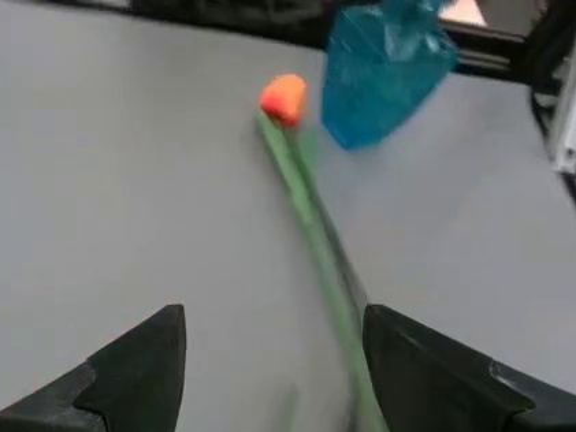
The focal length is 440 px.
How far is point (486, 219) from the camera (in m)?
0.344
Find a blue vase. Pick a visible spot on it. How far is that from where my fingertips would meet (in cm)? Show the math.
Where the fingertips would meet: pixel (275, 327), depth ≈ 11.0 cm
Blue vase: pixel (391, 52), depth ≈ 29.3 cm
Forward = object depth − fingertip depth = 29.3 − 11.0 = 18.3 cm
Right of the fingertips ≈ 9.5 cm
Down from the fingertips ≈ -15.1 cm
Total distance = √(forward² + right² + down²) = √(18.3² + 9.5² + (-15.1)²) = 25.6 cm
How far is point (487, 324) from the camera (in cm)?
29.5
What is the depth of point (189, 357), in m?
0.253
